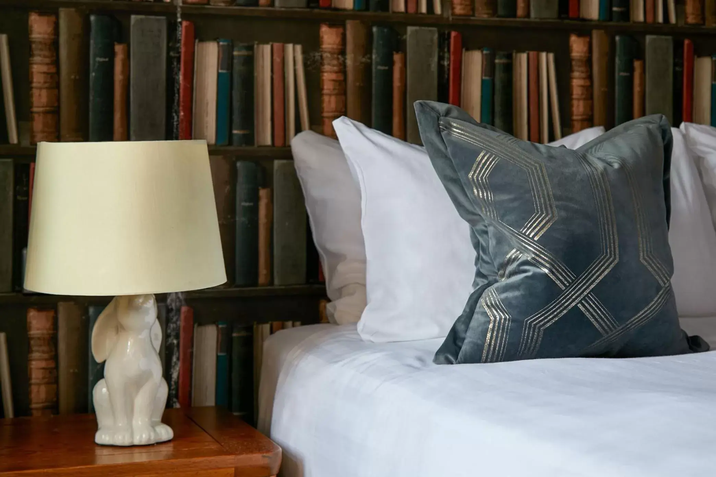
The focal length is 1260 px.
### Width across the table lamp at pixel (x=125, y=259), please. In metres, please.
Probably around 0.314 metres.

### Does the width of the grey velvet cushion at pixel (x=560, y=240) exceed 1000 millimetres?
No

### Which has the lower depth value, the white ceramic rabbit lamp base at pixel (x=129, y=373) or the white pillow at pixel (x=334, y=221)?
The white ceramic rabbit lamp base is in front.

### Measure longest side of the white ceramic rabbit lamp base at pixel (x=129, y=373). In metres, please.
Best guess, 0.251 metres.

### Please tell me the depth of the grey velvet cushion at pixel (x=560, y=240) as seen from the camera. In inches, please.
The grey velvet cushion at pixel (x=560, y=240) sits about 77.1 inches away.

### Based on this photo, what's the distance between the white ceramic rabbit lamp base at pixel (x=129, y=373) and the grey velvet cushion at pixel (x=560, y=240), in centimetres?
Straight line: 74.8 centimetres.

